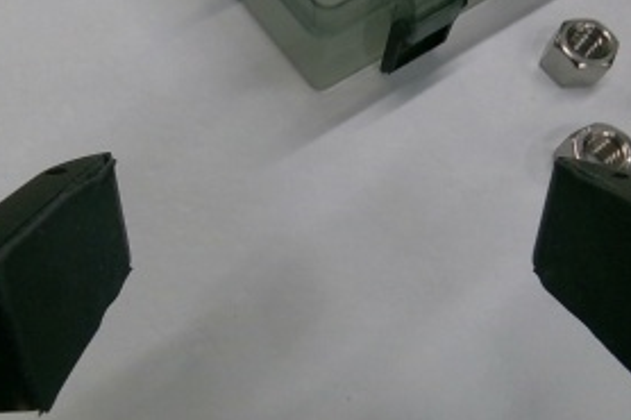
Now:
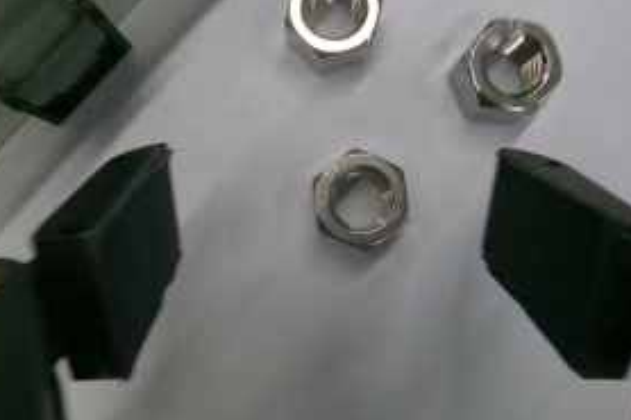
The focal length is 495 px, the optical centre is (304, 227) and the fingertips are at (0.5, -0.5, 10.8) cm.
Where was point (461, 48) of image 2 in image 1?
out of view
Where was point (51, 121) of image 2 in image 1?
[383, 70]
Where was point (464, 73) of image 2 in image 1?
out of view
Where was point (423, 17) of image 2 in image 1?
out of view
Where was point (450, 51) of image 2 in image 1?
out of view
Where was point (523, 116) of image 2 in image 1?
out of view
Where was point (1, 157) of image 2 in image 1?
[336, 88]
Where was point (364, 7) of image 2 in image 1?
[605, 47]
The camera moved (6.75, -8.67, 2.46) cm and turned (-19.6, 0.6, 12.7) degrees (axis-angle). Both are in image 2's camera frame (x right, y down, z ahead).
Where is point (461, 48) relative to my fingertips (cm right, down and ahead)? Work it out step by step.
Same point in image 1: out of view, so can't triangulate
Depth by eye ≈ 12.2 cm
Right of the camera = (x - centre x) · depth / focal length = (461 - 304) · 12.2 / 495 = 3.9 cm
Down from the camera = (y - centre y) · depth / focal length = (48 - 227) · 12.2 / 495 = -4.4 cm
From the fingertips = (right, down, depth) - fingertips = (3.9, -4.4, 12.2) - (0.5, -0.5, 10.8) = (3.4, -3.9, 1.4) cm
Would the fingertips close on that exact spot? no
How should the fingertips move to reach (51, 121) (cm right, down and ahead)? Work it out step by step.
Same point in image 1: (383, 70)
Lens distortion: small
With the camera's turn undone = (383, 70) rotated by (19.6, -0.6, -12.7) degrees = (328, -164)
Shift in y = -164 - 121 = -285 px
Pixels from centre = -164 - 227 = -391 px
Depth = (focal length · move down - pixels from centre · move ahead) / shift = (495 · (-8.67) - (-391) · 2.46) / (-285) = (-4291.65 - (-961.86)) / (-285) = -3329.79 / (-285) = 11.7 cm
Right of the camera = (x - centre x) · depth / focal length = (51 - 304) · 11.7 / 495 = -6.0 cm
Down from the camera = (y - centre y) · depth / focal length = (121 - 227) · 11.7 / 495 = -2.5 cm
From the fingertips = (right, down, depth) - fingertips = (-6.0, -2.5, 11.7) - (0.5, -0.5, 10.8) = (-6.5, -2.0, 0.9) cm
Would the fingertips close on that exact spot? no
